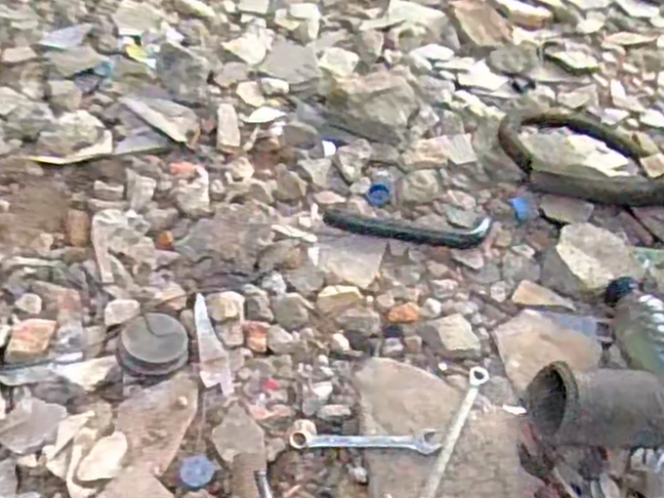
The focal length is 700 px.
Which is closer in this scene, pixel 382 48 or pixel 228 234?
pixel 228 234

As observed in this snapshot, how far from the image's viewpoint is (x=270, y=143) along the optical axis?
0.96 m

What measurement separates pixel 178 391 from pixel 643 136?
73.5 cm

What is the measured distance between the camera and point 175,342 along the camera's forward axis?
722 millimetres

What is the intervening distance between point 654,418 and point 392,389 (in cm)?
25.5

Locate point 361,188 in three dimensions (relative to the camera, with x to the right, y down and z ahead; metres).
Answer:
(0.039, -0.078, 0.906)

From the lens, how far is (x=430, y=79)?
3.453 ft

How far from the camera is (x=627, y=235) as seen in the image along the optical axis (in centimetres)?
88.9

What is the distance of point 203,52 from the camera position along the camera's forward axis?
3.421ft

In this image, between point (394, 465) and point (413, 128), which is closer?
point (394, 465)

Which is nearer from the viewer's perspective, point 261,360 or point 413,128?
point 261,360

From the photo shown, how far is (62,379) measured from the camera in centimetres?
70.0

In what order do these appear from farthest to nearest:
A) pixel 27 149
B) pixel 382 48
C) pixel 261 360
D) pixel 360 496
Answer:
pixel 382 48 > pixel 27 149 > pixel 261 360 > pixel 360 496

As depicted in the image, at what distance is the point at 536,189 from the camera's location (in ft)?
2.98

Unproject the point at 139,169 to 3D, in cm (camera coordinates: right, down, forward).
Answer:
(-24.9, -10.3, 90.2)

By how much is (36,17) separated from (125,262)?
20.17 inches

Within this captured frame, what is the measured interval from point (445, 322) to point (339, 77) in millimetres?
428

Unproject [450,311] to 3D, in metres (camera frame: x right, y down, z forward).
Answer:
(0.136, 0.071, 0.801)

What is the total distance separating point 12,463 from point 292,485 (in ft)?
0.85

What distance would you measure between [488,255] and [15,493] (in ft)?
1.89

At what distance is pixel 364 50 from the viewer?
108.9 centimetres

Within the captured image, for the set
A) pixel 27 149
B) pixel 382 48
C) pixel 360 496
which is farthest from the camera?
pixel 382 48

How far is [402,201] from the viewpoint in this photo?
91.2 cm
